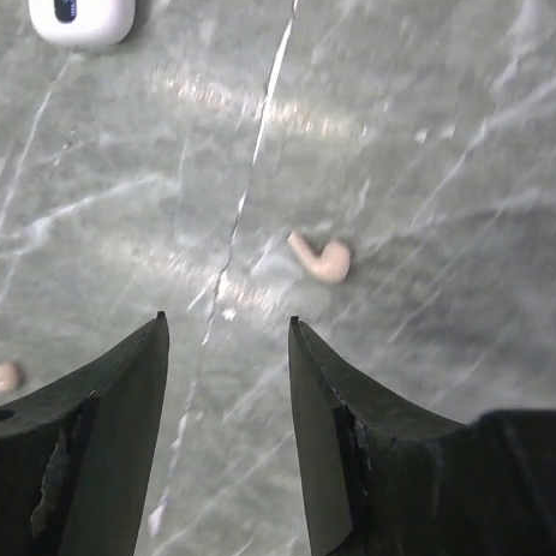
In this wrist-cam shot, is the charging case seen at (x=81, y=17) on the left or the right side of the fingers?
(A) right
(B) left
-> (B) left
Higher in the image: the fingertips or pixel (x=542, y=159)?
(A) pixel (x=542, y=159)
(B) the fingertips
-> (A) pixel (x=542, y=159)
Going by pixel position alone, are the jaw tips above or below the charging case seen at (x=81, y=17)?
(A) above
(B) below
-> (B) below
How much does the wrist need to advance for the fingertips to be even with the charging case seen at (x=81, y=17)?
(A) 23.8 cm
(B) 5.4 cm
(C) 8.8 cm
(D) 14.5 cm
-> (D) 14.5 cm
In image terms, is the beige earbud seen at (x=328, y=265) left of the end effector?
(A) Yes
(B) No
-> (B) No
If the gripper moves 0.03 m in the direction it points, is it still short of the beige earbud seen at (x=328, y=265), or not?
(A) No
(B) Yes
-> (B) Yes
